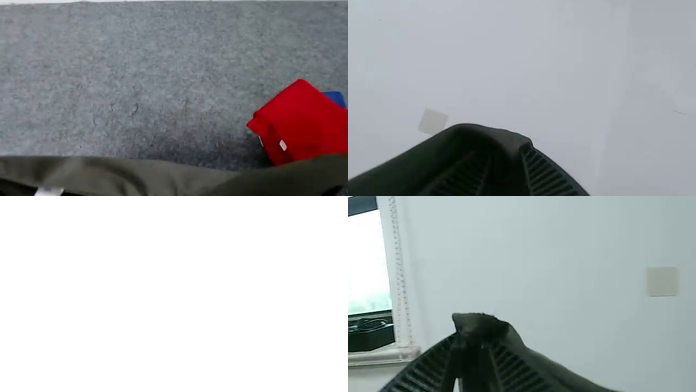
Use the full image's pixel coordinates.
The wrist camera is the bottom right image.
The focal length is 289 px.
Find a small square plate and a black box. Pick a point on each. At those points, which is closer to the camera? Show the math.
Small square plate: at (661, 282), depth ≈ 60.2 cm
Black box: at (356, 339), depth ≈ 75.1 cm
Comparison: 60.2 < 75.1
Answer: small square plate
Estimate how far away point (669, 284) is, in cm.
59.9
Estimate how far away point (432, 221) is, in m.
0.698
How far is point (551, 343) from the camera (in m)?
0.639
